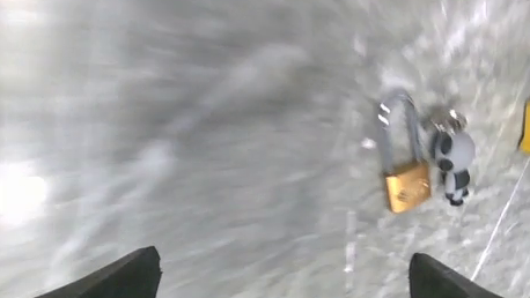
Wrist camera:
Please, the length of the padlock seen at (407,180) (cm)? Roughly 7.4cm at its longest.
